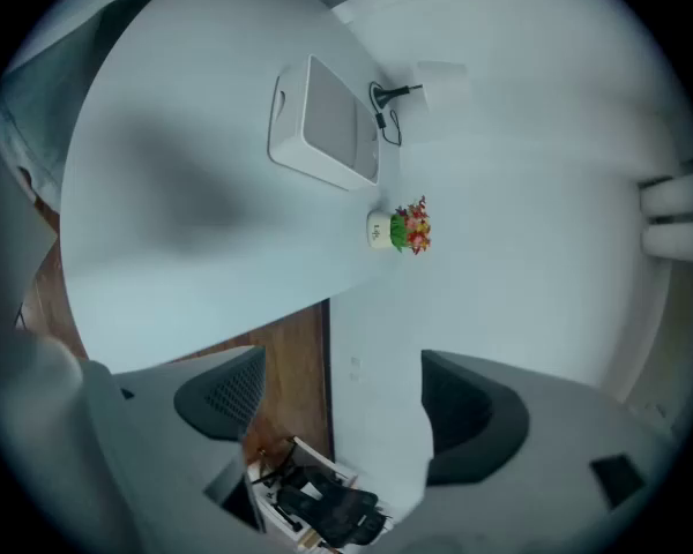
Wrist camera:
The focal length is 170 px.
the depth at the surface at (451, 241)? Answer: 0.935 meters
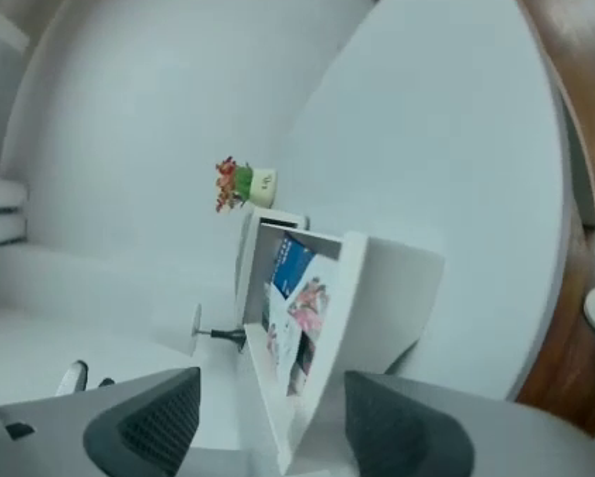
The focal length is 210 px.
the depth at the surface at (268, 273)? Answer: 0.313 meters
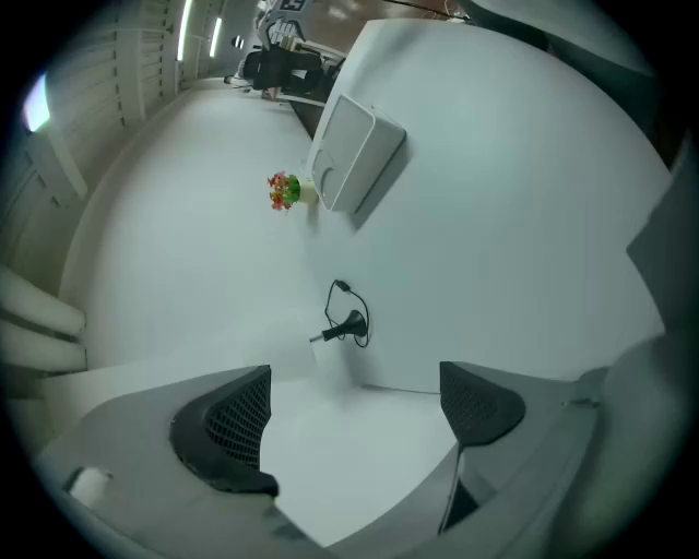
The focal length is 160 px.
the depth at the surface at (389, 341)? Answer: 0.452 meters
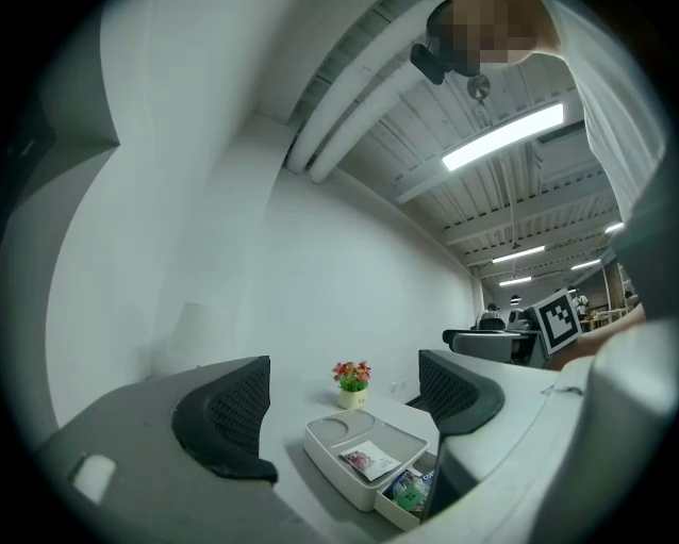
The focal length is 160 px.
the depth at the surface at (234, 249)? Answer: 0.770 meters
